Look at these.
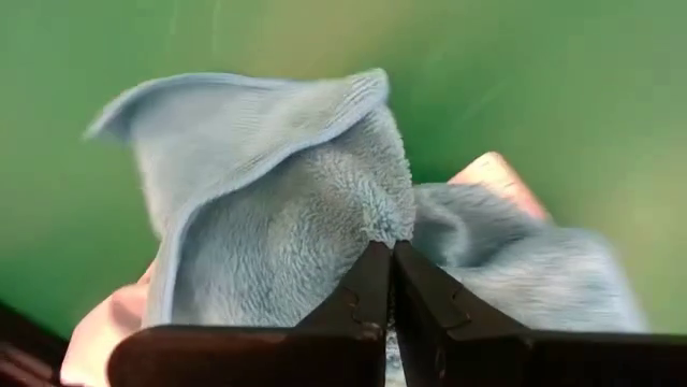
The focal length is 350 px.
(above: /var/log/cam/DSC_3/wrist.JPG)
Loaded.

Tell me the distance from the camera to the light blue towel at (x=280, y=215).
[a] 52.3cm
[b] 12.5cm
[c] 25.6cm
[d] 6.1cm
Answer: [b]
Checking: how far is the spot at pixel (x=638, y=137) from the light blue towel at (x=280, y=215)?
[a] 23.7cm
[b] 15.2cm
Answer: [b]
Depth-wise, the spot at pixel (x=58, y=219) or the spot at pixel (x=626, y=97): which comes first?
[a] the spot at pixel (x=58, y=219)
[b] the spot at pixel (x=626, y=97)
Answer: [b]
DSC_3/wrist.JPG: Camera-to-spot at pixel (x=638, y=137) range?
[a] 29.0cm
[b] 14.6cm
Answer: [b]
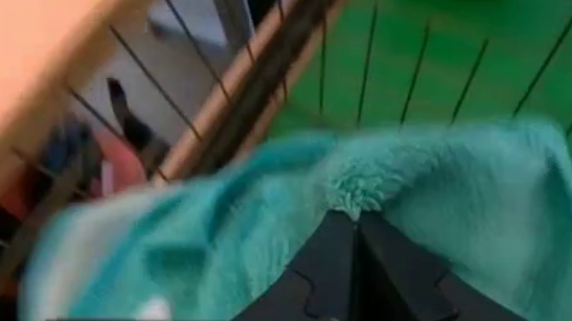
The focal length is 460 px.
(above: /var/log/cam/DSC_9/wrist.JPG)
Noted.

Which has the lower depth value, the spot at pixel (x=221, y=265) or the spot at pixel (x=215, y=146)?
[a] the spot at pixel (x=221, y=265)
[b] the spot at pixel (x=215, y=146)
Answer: [a]
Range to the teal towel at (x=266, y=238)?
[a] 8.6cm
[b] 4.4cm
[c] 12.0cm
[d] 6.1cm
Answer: [c]
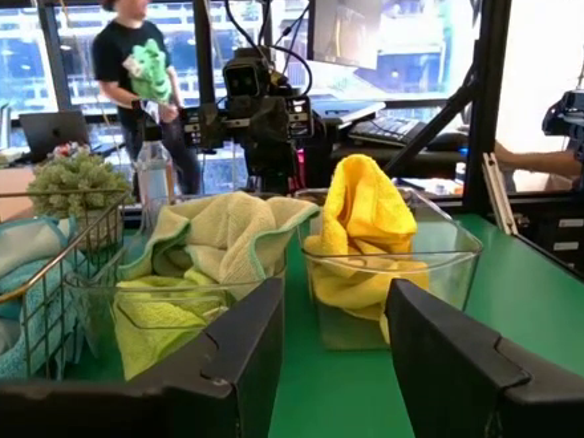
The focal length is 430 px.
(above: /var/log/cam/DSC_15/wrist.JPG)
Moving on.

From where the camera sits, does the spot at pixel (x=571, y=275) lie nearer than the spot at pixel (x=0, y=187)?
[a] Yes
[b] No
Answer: [a]
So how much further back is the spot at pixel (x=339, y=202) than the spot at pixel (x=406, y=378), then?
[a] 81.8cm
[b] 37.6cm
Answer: [b]
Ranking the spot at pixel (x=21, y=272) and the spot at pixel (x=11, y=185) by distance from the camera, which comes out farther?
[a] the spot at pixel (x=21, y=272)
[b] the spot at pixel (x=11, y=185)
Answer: [b]
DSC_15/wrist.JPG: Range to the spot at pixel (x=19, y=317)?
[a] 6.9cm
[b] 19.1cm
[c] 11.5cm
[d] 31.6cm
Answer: [d]
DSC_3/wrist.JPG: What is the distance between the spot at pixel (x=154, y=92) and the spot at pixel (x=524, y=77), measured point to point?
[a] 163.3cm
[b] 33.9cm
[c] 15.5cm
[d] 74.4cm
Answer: [c]
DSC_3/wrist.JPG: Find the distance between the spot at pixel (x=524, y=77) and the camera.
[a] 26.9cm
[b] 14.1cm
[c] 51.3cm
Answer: [b]
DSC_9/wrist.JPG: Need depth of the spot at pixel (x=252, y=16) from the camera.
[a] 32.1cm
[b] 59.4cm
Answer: [a]
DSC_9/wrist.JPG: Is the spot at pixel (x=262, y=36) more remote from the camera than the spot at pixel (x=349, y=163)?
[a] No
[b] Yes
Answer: [b]
